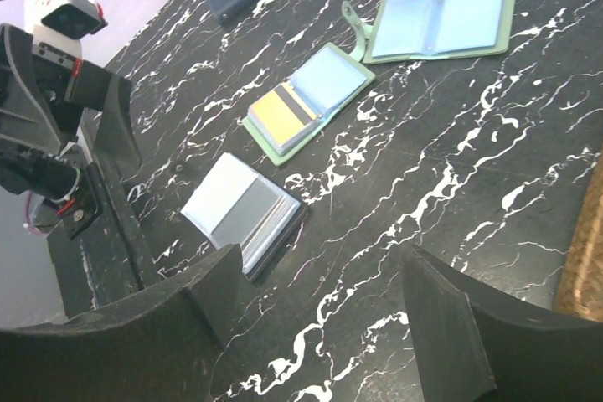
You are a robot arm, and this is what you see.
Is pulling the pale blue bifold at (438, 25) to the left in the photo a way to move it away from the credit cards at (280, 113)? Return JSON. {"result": "no"}
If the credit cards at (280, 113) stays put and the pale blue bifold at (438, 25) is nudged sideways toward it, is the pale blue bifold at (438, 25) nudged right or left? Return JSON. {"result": "left"}
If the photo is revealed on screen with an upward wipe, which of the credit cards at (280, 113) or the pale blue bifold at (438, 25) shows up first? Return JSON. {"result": "the credit cards"}
